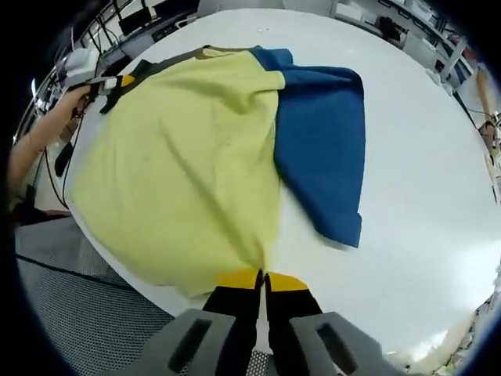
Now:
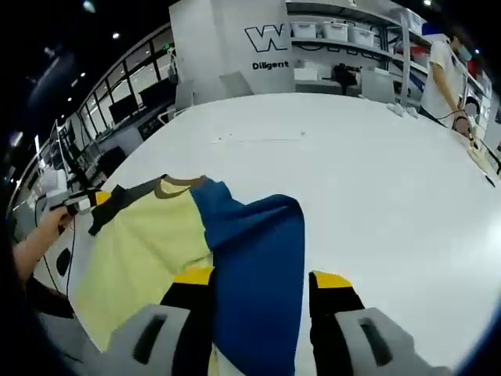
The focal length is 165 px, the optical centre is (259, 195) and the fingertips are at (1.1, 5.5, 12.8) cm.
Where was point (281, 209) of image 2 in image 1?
[345, 80]
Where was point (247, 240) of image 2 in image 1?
[311, 93]
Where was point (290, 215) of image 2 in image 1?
[351, 88]
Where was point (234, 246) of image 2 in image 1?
[299, 93]
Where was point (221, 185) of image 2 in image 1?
[281, 51]
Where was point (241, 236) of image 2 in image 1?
[307, 87]
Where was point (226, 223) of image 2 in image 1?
[295, 71]
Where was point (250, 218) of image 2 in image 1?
[317, 74]
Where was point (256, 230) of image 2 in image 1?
[320, 88]
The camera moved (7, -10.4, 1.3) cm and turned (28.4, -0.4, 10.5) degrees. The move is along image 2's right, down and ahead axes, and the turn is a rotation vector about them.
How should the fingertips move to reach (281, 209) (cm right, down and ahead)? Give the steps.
Same point in image 1: (345, 80)
Lens distortion: too large to triangulate
Estimated depth ≈ 21.6 cm
Right of the camera = (x − centre x) × depth ÷ focal length = (281 − 259) × 21.6 ÷ 165 = 2.9 cm
Down from the camera = (y − centre y) × depth ÷ focal length = (209 − 195) × 21.6 ÷ 165 = 1.8 cm
Offset = (right, down, depth) − fingertips = (2.9, 1.8, 21.6) − (1.1, 5.5, 12.8) = (1.8, -3.7, 8.8) cm
Would closing now pinch that exact spot? no
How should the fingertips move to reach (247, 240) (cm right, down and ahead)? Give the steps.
Same point in image 1: (311, 93)
Lens distortion: too large to triangulate
Estimated depth ≈ 20.0 cm
Right of the camera = (x − centre x) × depth ÷ focal length = (247 − 259) × 20.0 ÷ 165 = -1.5 cm
Down from the camera = (y − centre y) × depth ÷ focal length = (240 − 195) × 20.0 ÷ 165 = 5.5 cm
Offset = (right, down, depth) − fingertips = (-1.5, 5.5, 20.0) − (1.1, 5.5, 12.8) = (-2.6, 0.0, 7.2) cm
Would closing now pinch that exact spot? no
